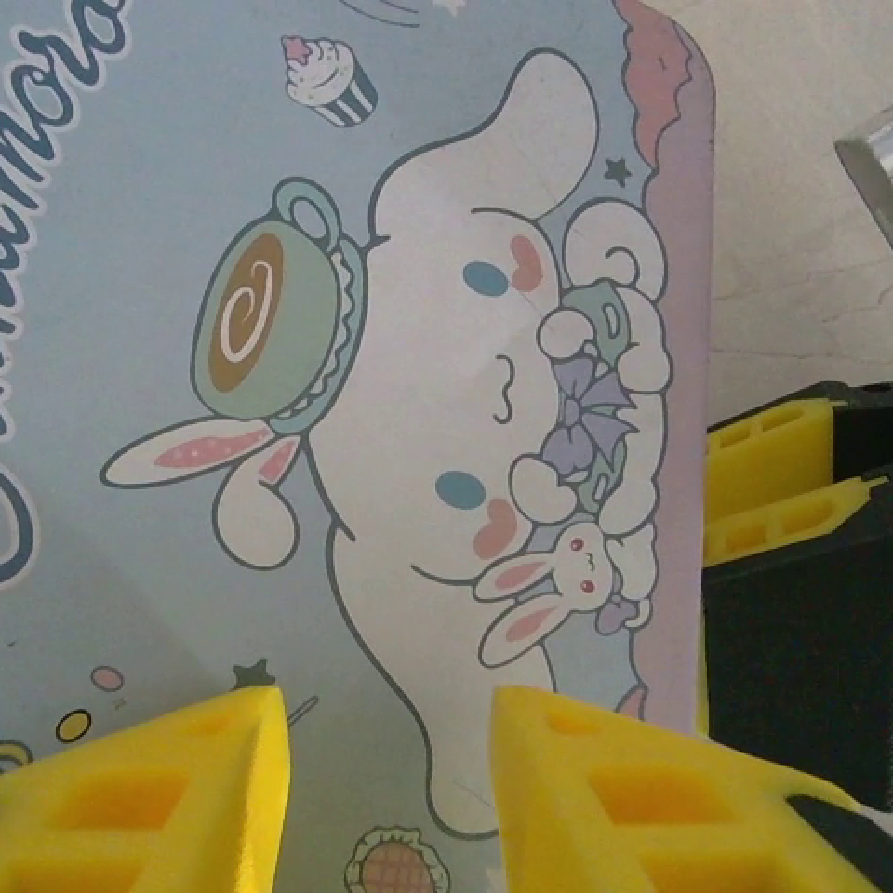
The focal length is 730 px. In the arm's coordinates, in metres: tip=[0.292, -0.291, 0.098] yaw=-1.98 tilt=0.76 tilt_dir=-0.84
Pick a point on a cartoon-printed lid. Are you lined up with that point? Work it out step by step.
Cartoon-printed lid: pixel (166, 279)
Going straight down, the gripper lands at: (369, 719)
Error right in the image ≈ -0.030 m
Error up in the image ≈ 0.058 m
Image right, in the arm's axes = (cos(yaw), sin(yaw)) = (cos(-1.98), sin(-1.98)) = (-0.398, -0.917)
Image up, in the arm's axes = (-sin(yaw), cos(yaw)) = (0.917, -0.398)
Move = error right · image right + error up · image up = -0.030 · (-0.398, -0.917) + 0.058 · (0.917, -0.398) = (0.065, 0.004) m
Goal = tip + move = (0.292, -0.291) + (0.065, 0.004) = (0.357, -0.287) m
Distance to move = √(0.065² + 0.004²) = 0.065 m
Lined up (within 0.02 m)? 0.065 ≥ 0.02, so no
